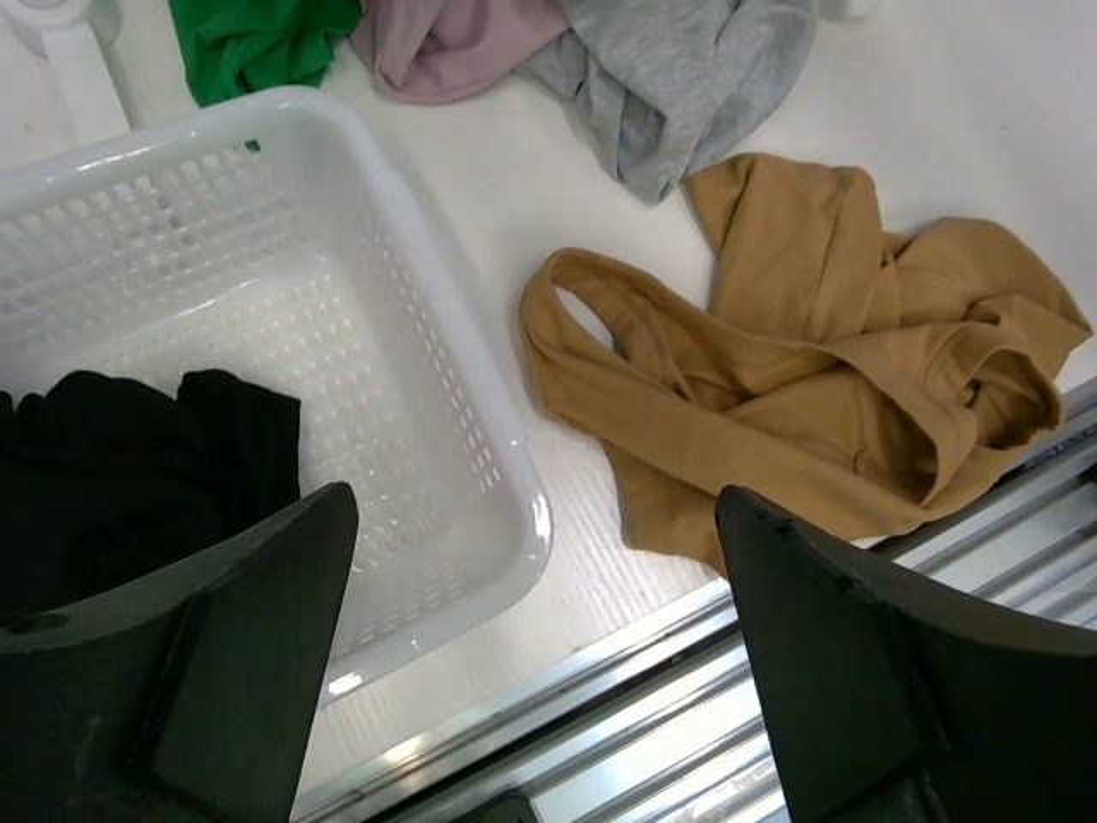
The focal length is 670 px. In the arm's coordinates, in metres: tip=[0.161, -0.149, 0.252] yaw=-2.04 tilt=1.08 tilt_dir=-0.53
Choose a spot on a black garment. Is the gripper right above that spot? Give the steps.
Black garment: at (124, 479)
Going straight down, the gripper lands at: (508, 533)
Offset right in the picture ≈ -0.159 m
Offset up in the picture ≈ 0.018 m
Picture right, in the arm's axes = (cos(yaw), sin(yaw)) = (cos(-2.04), sin(-2.04)) = (-0.452, -0.892)
Picture up, in the arm's axes = (-sin(yaw), cos(yaw)) = (0.892, -0.452)
Move = offset right × picture right + offset up × picture up = -0.159 × (-0.452, -0.892) + 0.018 × (0.892, -0.452) = (0.088, 0.134) m
Target = tip + move = (0.161, -0.149) + (0.088, 0.134) = (0.249, -0.015) m
Length of the move = √(0.088² + 0.134²) = 0.160 m
Lined up (within 0.02 m)? 0.160 ≥ 0.02, so no
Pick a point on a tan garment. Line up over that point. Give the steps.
Tan garment: at (863, 376)
Going straight down, the gripper lands at: (508, 533)
Offset right in the picture ≈ 0.205 m
Offset up in the picture ≈ 0.094 m
Picture right, in the arm's axes = (cos(yaw), sin(yaw)) = (cos(-2.04), sin(-2.04)) = (-0.452, -0.892)
Picture up, in the arm's axes = (-sin(yaw), cos(yaw)) = (0.892, -0.452)
Move = offset right × picture right + offset up × picture up = 0.205 × (-0.452, -0.892) + 0.094 × (0.892, -0.452) = (-0.009, -0.225) m
Target = tip + move = (0.161, -0.149) + (-0.009, -0.225) = (0.152, -0.374) m
Length of the move = √((-0.009)² + (-0.225)²) = 0.225 m
Already lined up (within 0.02 m)? 0.225 ≥ 0.02, so no
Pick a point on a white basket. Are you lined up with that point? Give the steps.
White basket: at (245, 239)
Going straight down, the gripper lands at: (508, 533)
Offset right in the picture ≈ -0.147 m
Offset up in the picture ≈ 0.160 m
Picture right, in the arm's axes = (cos(yaw), sin(yaw)) = (cos(-2.04), sin(-2.04)) = (-0.452, -0.892)
Picture up, in the arm's axes = (-sin(yaw), cos(yaw)) = (0.892, -0.452)
Move = offset right × picture right + offset up × picture up = -0.147 × (-0.452, -0.892) + 0.160 × (0.892, -0.452) = (0.209, 0.059) m
Target = tip + move = (0.161, -0.149) + (0.209, 0.059) = (0.370, -0.090) m
Length of the move = √(0.209² + 0.059²) = 0.217 m
Lined up (within 0.02 m)? 0.217 ≥ 0.02, so no
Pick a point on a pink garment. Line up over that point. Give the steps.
Pink garment: at (432, 50)
Going straight down, the gripper lands at: (508, 533)
Offset right in the picture ≈ -0.051 m
Offset up in the picture ≈ 0.298 m
Picture right, in the arm's axes = (cos(yaw), sin(yaw)) = (cos(-2.04), sin(-2.04)) = (-0.452, -0.892)
Picture up, in the arm's axes = (-sin(yaw), cos(yaw)) = (0.892, -0.452)
Move = offset right × picture right + offset up × picture up = -0.051 × (-0.452, -0.892) + 0.298 × (0.892, -0.452) = (0.289, -0.089) m
Target = tip + move = (0.161, -0.149) + (0.289, -0.089) = (0.450, -0.238) m
Length of the move = √(0.289² + (-0.089)²) = 0.302 m
Already lined up (within 0.02 m)? 0.302 ≥ 0.02, so no
